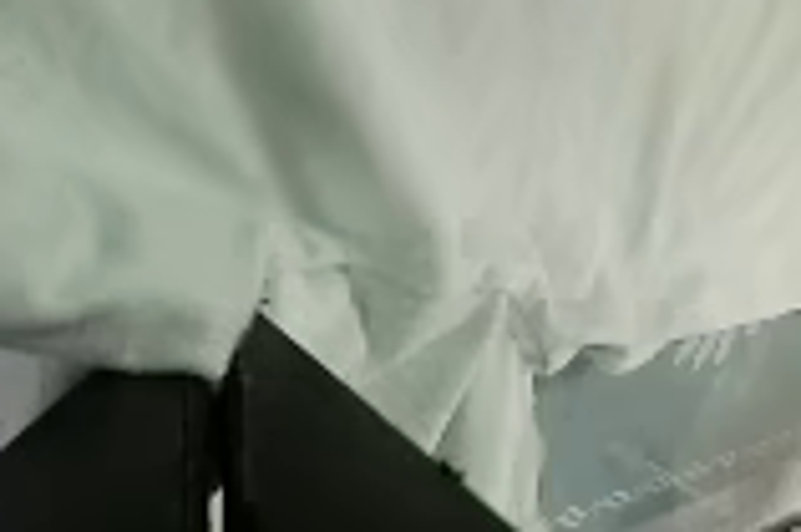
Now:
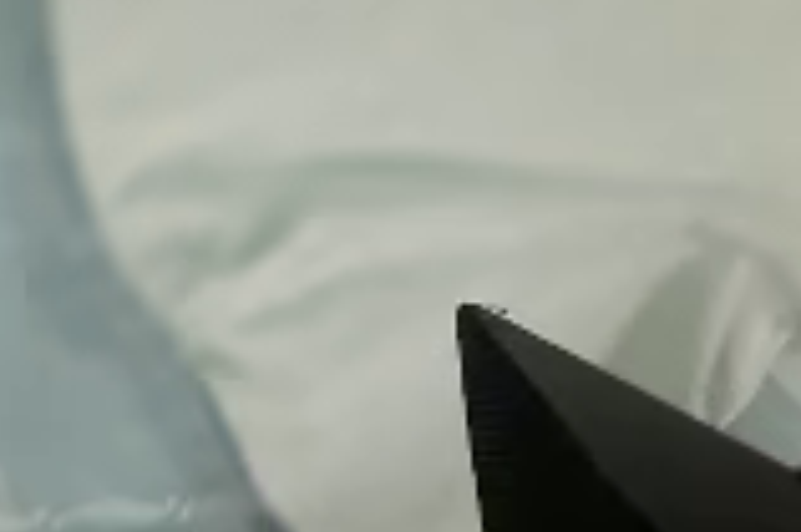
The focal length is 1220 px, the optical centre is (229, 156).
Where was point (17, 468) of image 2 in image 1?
out of view
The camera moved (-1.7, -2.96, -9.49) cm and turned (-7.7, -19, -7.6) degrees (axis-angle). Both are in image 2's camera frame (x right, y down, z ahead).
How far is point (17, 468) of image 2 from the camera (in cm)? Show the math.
In image 1: out of view, so can't triangulate
Estimated depth ≈ 28.7 cm
